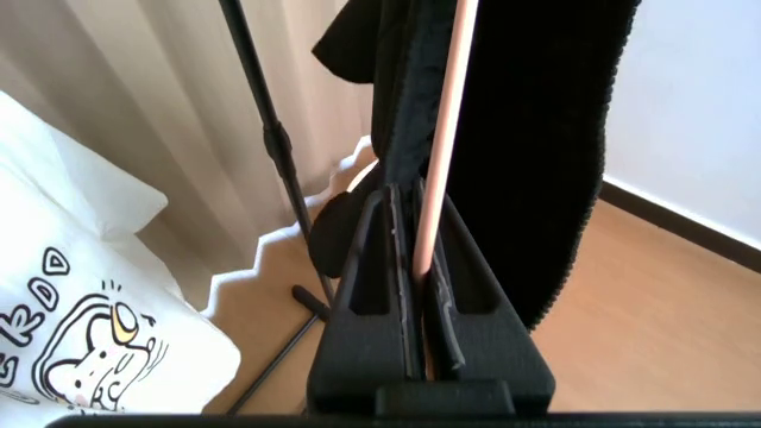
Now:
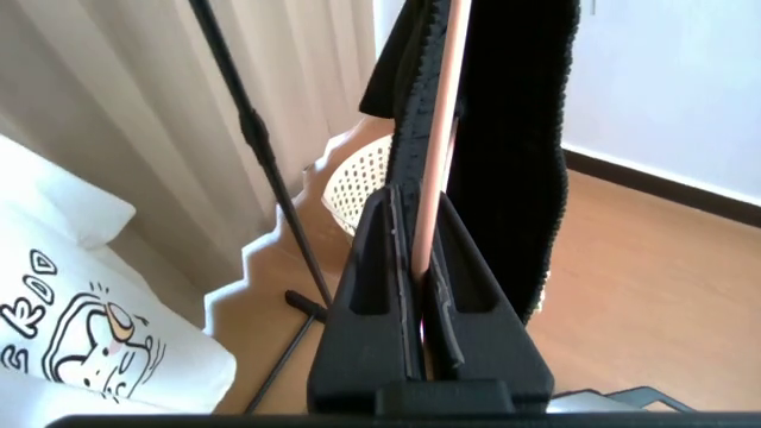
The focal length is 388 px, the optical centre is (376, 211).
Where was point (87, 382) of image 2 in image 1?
[78, 383]
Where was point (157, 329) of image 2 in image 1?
[162, 329]
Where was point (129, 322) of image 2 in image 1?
[133, 324]
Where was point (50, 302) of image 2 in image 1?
[52, 308]
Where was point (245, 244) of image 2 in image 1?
[260, 233]
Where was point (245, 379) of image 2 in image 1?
[244, 371]
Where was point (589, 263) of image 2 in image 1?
[607, 302]
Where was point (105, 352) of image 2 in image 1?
[102, 355]
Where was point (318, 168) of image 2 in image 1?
[344, 166]
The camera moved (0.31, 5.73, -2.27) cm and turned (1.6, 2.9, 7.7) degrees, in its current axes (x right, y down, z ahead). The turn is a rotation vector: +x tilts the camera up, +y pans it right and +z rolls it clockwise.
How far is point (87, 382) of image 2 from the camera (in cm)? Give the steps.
Same point in image 1: (78, 383)
Lens distortion: small
With the camera's turn undone = (78, 383) rotated by (-1.6, -2.9, -7.7) degrees = (69, 446)
Parallax in y = 446 - 382 = 64 px
Pixels from centre = 446 - 211 = 235 px
Depth = (focal length × move down - pixels from centre × move ahead) / parallax = (388 × 5.73 - 235 × (-2.27)) / 64 = (2223.24 - (-533.45)) / 64 = 2756.69 / 64 = 43.1 cm
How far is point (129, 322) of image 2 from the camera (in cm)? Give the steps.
Same point in image 1: (133, 324)
Lens distortion: small
With the camera's turn undone = (133, 324) rotated by (-1.6, -2.9, -7.7) degrees = (121, 374)
Parallax in y = 374 - 322 = 52 px
Pixels from centre = 374 - 211 = 163 px
Depth = (focal length × move down - pixels from centre × move ahead) / parallax = (388 × 5.73 - 163 × (-2.27)) / 52 = (2223.24 - (-370.01)) / 52 = 2593.25 / 52 = 49.9 cm
